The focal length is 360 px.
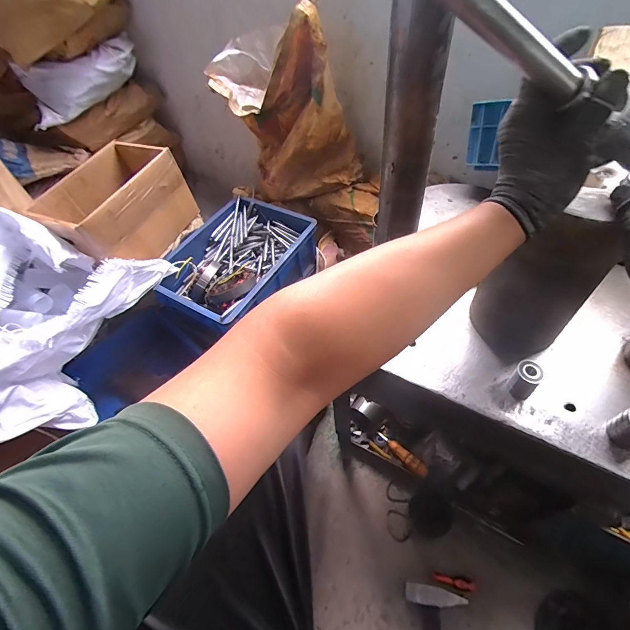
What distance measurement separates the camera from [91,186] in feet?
3.085

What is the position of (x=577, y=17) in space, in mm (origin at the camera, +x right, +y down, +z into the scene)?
(596, -676, 758)

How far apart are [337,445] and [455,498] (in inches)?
11.61

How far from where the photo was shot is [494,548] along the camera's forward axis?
0.749m

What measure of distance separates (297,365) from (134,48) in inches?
61.38

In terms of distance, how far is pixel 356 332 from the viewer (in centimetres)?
25.3

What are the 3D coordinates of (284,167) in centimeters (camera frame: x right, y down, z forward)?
(-8.8, -44.3, 105.5)

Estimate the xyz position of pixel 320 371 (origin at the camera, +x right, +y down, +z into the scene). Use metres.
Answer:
(0.004, 0.039, 0.256)

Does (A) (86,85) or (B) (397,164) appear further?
(A) (86,85)

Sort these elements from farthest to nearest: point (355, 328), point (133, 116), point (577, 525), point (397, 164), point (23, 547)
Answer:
point (133, 116) > point (577, 525) > point (397, 164) > point (355, 328) > point (23, 547)

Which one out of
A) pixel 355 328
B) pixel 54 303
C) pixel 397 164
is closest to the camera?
pixel 355 328

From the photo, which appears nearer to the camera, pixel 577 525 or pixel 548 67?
pixel 548 67

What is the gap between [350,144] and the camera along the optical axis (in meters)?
1.096

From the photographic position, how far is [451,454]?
2.622 feet

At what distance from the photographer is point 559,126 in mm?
281

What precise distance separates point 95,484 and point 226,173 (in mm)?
1653

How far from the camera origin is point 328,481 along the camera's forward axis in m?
0.875

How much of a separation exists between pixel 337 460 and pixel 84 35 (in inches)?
56.71

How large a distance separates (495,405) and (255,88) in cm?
104.2

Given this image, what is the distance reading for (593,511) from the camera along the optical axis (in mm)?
692

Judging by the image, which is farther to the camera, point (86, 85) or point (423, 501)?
point (86, 85)

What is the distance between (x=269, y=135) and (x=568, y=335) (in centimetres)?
98.3

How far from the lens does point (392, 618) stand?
71.3 centimetres
